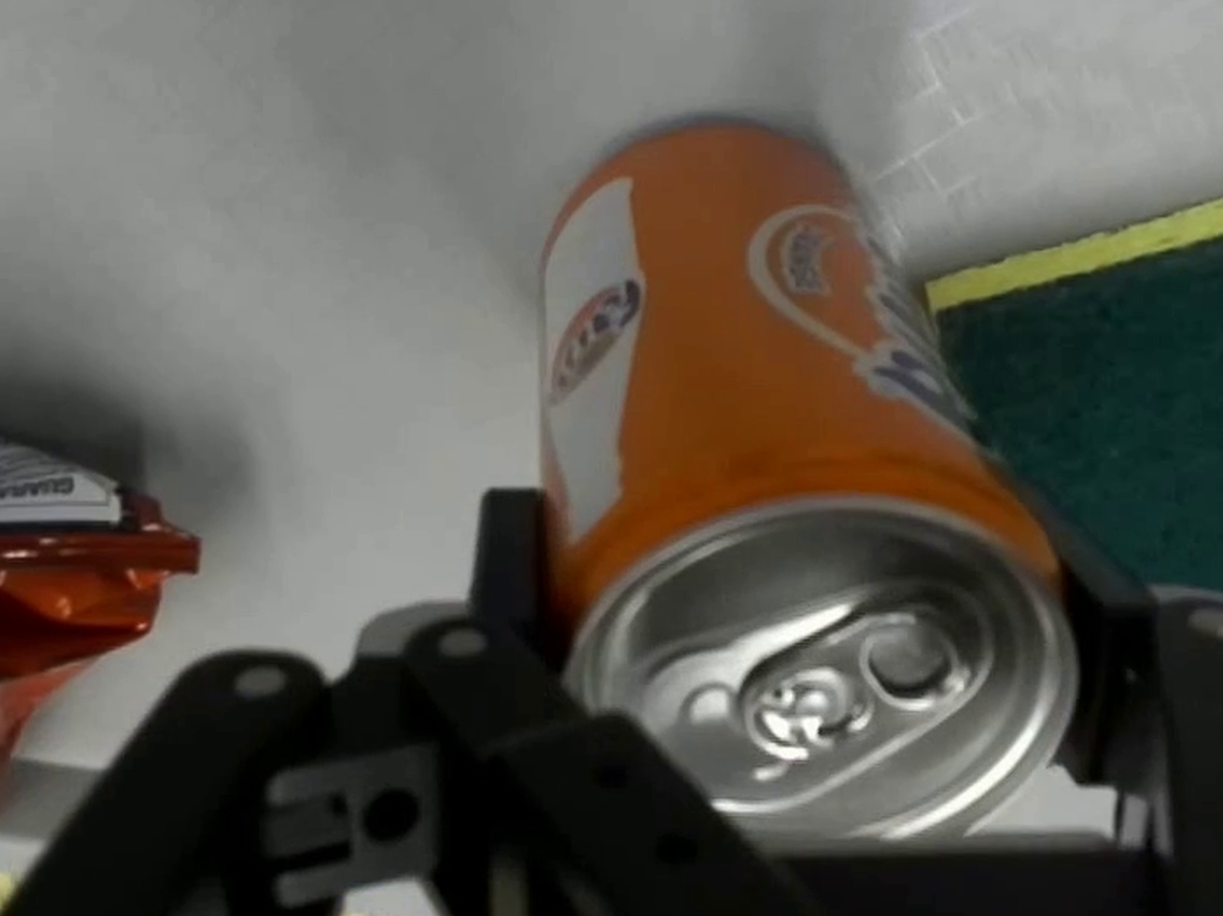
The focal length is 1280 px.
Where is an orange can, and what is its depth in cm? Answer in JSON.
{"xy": [799, 552], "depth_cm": 13.3}
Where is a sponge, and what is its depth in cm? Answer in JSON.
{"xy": [1173, 347], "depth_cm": 21.1}
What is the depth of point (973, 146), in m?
0.205
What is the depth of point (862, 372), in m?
0.145
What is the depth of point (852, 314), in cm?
15.6
